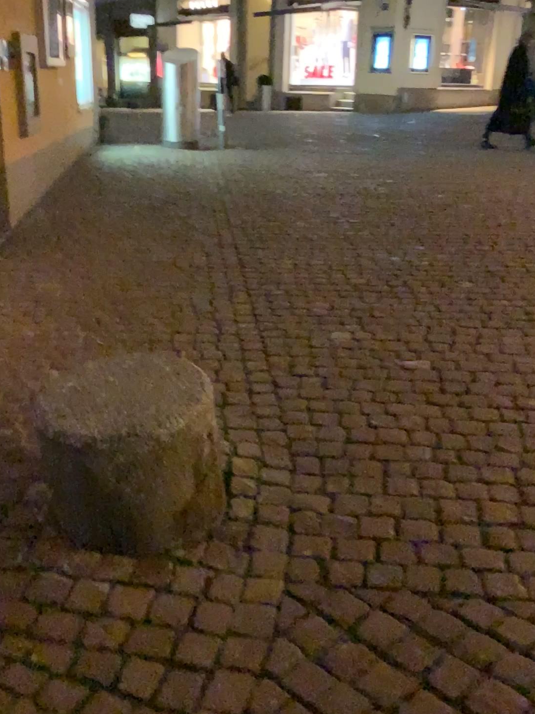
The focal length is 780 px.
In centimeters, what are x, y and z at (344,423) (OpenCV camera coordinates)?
(28, 24, 277)

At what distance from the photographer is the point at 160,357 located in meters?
2.32

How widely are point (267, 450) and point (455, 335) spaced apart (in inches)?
55.0

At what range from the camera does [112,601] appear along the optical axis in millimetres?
1883

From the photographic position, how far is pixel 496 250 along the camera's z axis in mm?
5063

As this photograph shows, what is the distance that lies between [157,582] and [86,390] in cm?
55

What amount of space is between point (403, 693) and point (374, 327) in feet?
7.49

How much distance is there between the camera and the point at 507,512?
2248 mm

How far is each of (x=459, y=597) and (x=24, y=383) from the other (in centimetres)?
186

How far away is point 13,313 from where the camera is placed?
3761 millimetres

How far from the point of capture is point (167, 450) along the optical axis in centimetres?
197

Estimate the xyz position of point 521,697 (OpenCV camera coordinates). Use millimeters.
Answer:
(521, 696, 1581)

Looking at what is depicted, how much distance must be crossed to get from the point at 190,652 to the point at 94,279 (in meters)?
2.97

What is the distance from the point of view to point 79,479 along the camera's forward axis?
1.97 meters

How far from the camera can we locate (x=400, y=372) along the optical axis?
3.21 m

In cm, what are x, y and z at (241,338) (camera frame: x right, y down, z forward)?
(-12, -8, 358)

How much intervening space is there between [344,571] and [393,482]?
0.47 metres

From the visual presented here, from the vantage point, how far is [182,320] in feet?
12.4
